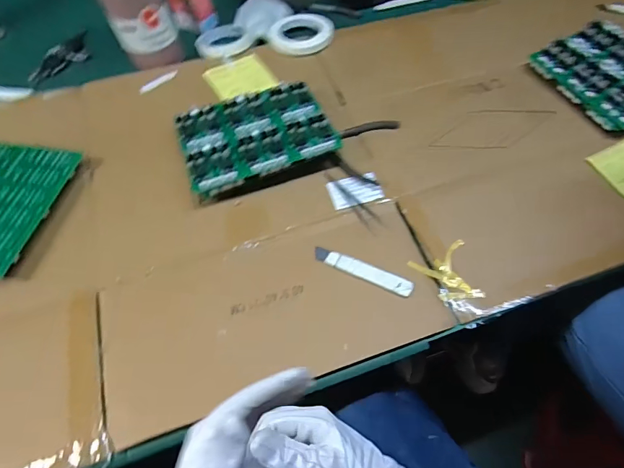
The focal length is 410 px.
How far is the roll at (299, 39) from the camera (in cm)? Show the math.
Edge pixels: (266, 37), (334, 33)
Real size across the line of sight ≈ 12.8 cm
Size in the image = sqrt((334 - 266)^2 + (37 - 33)^2) = 68 px
Distance = focal length * real size / size in the image = 410 * 12.8 / 68 = 77.2 cm
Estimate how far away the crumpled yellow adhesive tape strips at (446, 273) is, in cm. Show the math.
Edge pixels: (458, 239), (481, 298)
Real size across the line of sight ≈ 8.1 cm
Size in the image = sqrt((481 - 458)^2 + (298 - 239)^2) = 63 px
Distance = focal length * real size / size in the image = 410 * 8.1 / 63 = 52.7 cm
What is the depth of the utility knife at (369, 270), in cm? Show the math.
Edge pixels: (315, 249), (413, 292)
Real size across the line of sight ≈ 13.8 cm
Size in the image = sqrt((413 - 315)^2 + (292 - 249)^2) = 107 px
Distance = focal length * real size / size in the image = 410 * 13.8 / 107 = 52.9 cm
